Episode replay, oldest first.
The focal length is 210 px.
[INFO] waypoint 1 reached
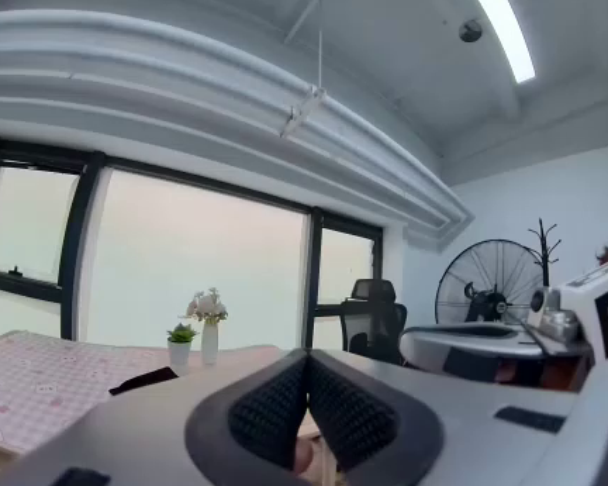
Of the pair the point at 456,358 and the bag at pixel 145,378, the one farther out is the bag at pixel 145,378.
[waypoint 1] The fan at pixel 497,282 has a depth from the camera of 1.03 m.
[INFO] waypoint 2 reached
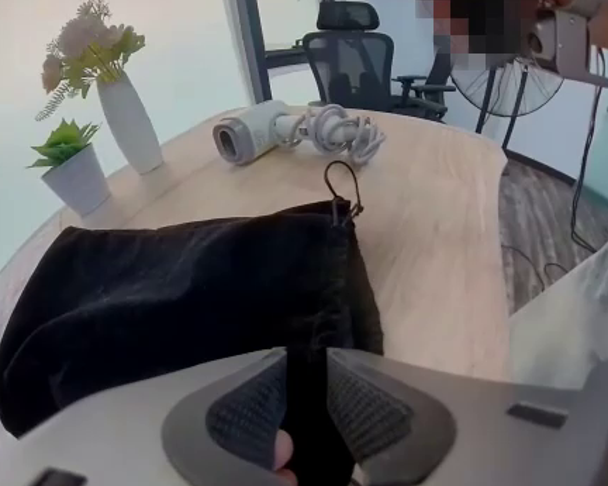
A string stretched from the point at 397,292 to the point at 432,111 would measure 1.19 m.
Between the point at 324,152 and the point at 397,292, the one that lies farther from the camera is the point at 324,152.
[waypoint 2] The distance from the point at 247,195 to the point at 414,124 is 0.38 m.
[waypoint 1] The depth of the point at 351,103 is 1.90 m.
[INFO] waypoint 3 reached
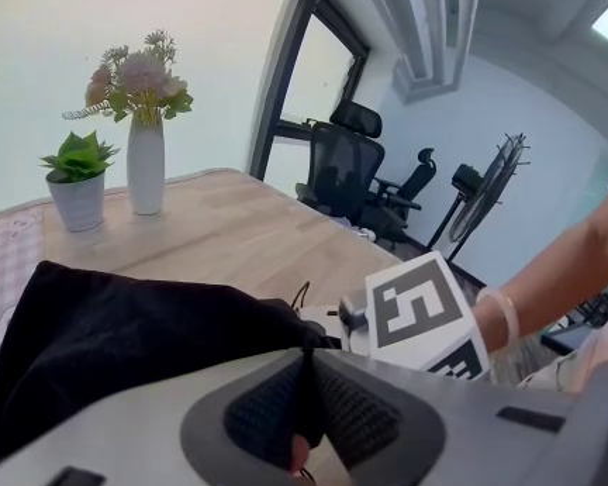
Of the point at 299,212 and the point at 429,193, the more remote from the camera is the point at 429,193.
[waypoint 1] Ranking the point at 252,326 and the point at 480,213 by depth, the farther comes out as the point at 480,213.
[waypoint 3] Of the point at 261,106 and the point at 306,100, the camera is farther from the point at 306,100.
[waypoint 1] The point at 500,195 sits 2.08 m from the camera.
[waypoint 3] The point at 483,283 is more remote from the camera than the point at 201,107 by 1.49 m.
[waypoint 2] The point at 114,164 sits 0.67 m from the camera.
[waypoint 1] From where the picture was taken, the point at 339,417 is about 0.07 m away.
